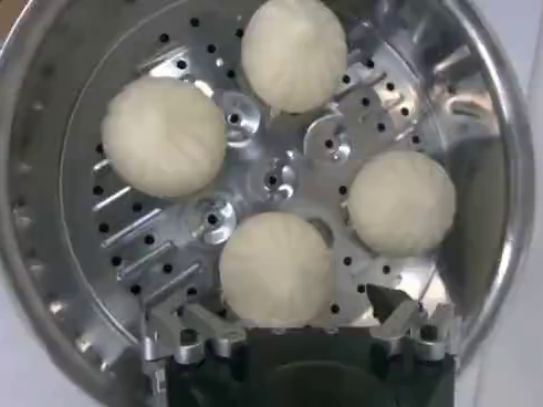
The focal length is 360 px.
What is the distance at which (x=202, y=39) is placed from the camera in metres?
0.261

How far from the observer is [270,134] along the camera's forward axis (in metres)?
0.259

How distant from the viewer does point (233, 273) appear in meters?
0.224

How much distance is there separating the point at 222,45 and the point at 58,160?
0.447 feet

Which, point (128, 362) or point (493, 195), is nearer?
point (128, 362)

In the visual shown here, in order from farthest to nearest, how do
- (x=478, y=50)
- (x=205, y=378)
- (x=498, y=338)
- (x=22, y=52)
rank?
(x=498, y=338), (x=478, y=50), (x=22, y=52), (x=205, y=378)

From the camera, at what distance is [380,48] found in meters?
0.265

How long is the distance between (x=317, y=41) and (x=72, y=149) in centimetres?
17.1

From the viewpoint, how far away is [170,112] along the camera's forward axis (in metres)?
0.205

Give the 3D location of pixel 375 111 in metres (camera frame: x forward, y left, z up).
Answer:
(0.270, -0.078, 0.069)

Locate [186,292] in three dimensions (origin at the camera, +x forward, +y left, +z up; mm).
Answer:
(243, 57, -60)

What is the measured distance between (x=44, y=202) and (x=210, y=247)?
4.06 inches

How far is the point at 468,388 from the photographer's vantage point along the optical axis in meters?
0.414

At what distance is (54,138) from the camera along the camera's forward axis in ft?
0.737

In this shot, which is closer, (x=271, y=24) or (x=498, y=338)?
(x=271, y=24)

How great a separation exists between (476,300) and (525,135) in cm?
10.3

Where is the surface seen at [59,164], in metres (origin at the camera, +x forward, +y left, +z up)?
(0.230, 0.134, 0.025)

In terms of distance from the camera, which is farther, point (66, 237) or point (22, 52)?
point (66, 237)

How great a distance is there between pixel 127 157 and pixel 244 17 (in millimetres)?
140

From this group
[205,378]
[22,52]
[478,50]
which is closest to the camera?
[205,378]

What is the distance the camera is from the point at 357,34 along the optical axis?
26.9 centimetres

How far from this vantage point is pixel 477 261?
0.730ft

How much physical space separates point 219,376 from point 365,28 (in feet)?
0.835
